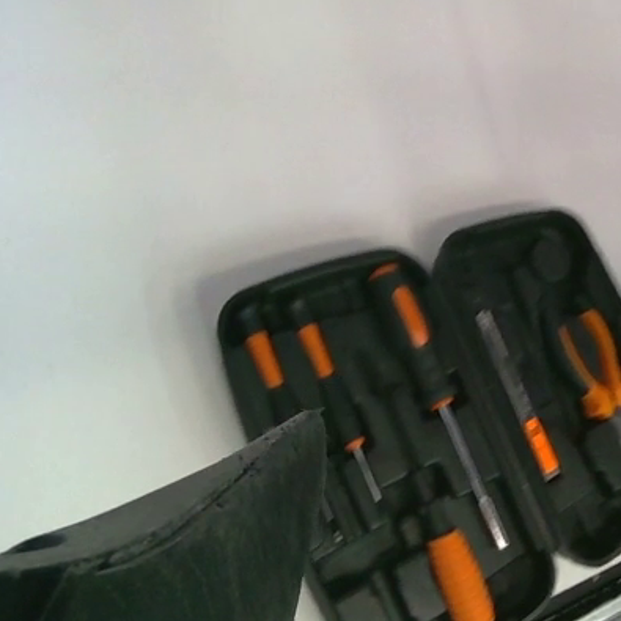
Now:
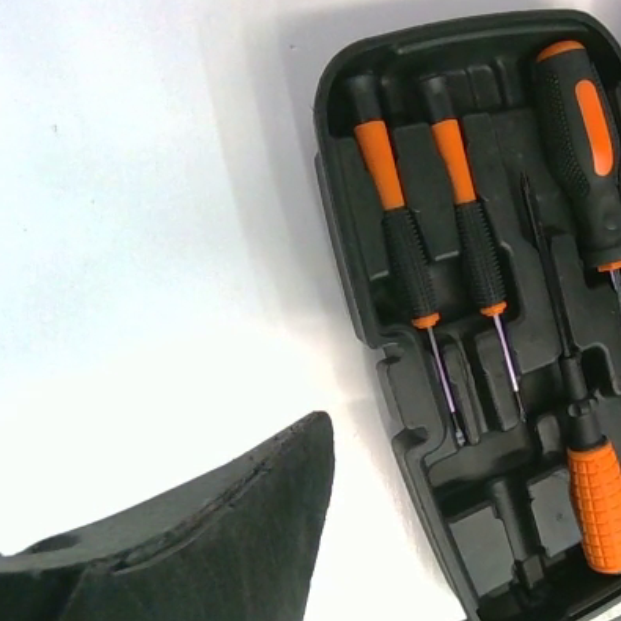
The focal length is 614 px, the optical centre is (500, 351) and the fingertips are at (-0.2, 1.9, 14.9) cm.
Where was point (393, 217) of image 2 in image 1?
[276, 392]
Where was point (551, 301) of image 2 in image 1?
[397, 434]
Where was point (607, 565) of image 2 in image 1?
out of view
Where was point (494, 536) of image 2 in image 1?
[370, 609]
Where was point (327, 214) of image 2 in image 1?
[229, 396]
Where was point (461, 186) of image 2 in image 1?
[322, 365]
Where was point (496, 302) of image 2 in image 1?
[355, 438]
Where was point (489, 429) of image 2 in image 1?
[363, 533]
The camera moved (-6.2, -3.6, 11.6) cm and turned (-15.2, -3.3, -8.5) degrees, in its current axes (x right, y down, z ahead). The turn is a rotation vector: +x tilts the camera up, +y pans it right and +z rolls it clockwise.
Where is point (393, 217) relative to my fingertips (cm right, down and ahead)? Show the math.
In image 1: (276, 392)
Lens distortion: small
With the camera's turn undone = (276, 392) rotated by (15.2, 3.3, 8.5) degrees = (319, 197)
Disparity in x = 319 − 393 = -74 px
Pixels from centre = 319 − 500 = -181 px
Depth = (focal length × move right − pixels from centre × move ahead) / disparity = (614 × (-6.2) − (-181) × 11.6) / (-74) = (-3806.8 − (-2099.6)) / (-74) = -1707.2 / (-74) = 23.1 cm
Right of the camera = (x − centre x) × depth / focal length = (393 − 500) × 23.1 / 614 = -4.0 cm
Down from the camera = (y − centre y) × depth / focal length = (217 − 351) × 23.1 / 614 = -5.0 cm
Offset = (right, down, depth) − fingertips = (-4.0, -5.0, 23.1) − (-0.2, 1.9, 14.9) = (-3.8, -6.9, 8.2) cm
Would the fingertips close on that exact spot? no
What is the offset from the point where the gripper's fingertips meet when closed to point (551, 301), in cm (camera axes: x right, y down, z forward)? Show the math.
In image 1: (397, 434)
Lens distortion: small
With the camera's turn undone = (397, 434) rotated by (15.2, 3.3, 8.5) degrees = (434, 257)
Disparity in x = 434 − 551 = -117 px
Pixels from centre = 434 − 500 = -66 px
Depth = (focal length × move right − pixels from centre × move ahead) / disparity = (614 × (-6.2) − (-66) × 11.6) / (-117) = (-3806.8 − (-765.6)) / (-117) = -3041.2 / (-117) = 26.0 cm
Right of the camera = (x − centre x) × depth / focal length = (551 − 500) × 26.0 / 614 = 2.2 cm
Down from the camera = (y − centre y) × depth / focal length = (301 − 351) × 26.0 / 614 = -2.1 cm
Offset = (right, down, depth) − fingertips = (2.2, -2.1, 26.0) − (-0.2, 1.9, 14.9) = (2.4, -4.0, 11.1) cm
Would the fingertips close on that exact spot? no
